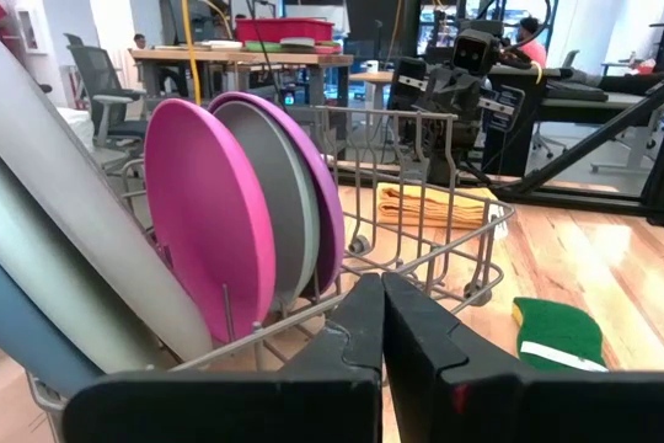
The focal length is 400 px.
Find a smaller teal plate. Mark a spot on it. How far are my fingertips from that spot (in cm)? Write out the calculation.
Where the fingertips would meet: at (383, 295), depth ≈ 11.0 cm
Smaller teal plate: at (284, 197), depth ≈ 29.3 cm
Forward = object depth - fingertip depth = 29.3 - 11.0 = 18.3 cm
Right of the fingertips ≈ -5.6 cm
Down from the fingertips ≈ -3.9 cm
Total distance = sqrt(forward^2 + right^2 + down^2) = sqrt(18.3^2 + (-5.6)^2 + (-3.9)^2) = 19.5 cm
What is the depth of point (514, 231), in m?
0.61
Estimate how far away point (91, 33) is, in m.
4.95
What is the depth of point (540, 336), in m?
0.35
